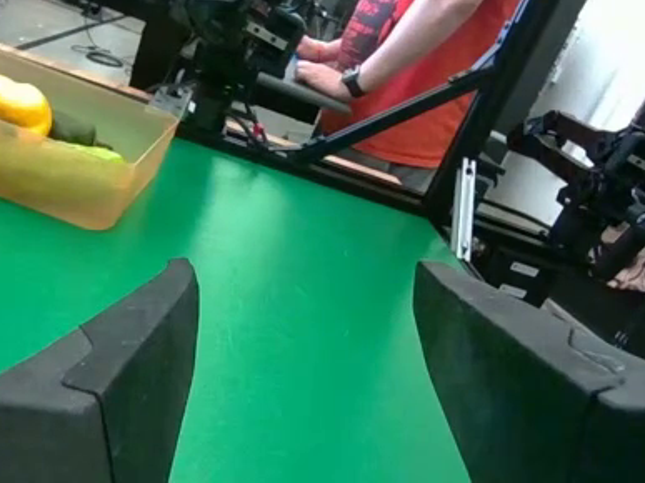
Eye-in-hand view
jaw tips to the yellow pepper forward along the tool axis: 37.2 cm.
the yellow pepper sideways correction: Left: 23.4 cm.
